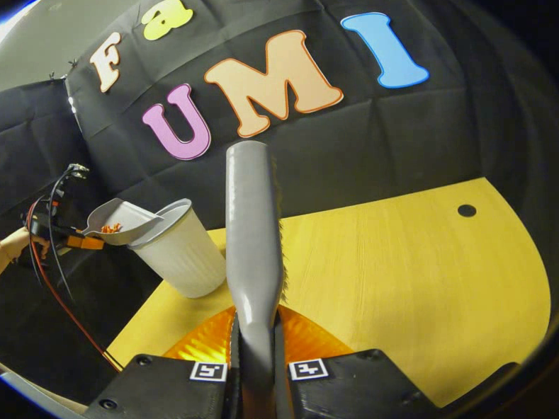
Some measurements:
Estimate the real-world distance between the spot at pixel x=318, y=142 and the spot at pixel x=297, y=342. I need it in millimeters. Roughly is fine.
632
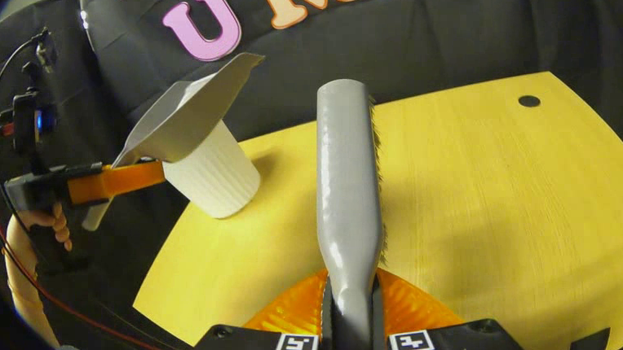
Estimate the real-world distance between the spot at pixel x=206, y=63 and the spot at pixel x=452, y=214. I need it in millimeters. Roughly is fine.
827
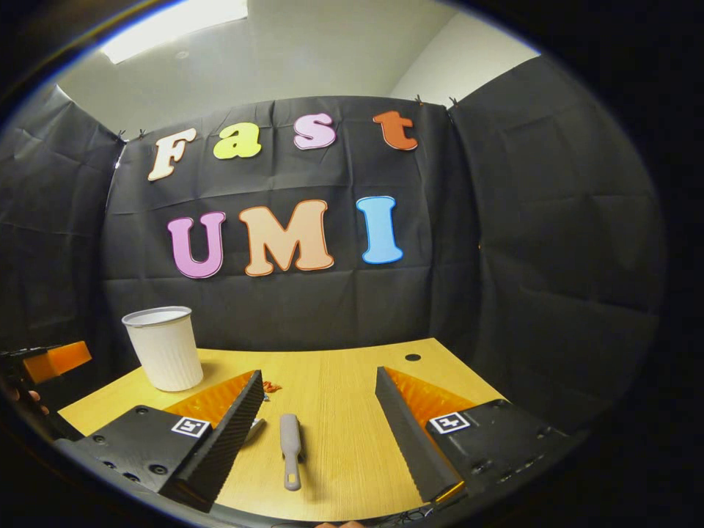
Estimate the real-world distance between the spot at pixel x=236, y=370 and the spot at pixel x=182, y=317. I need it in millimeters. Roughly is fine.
297
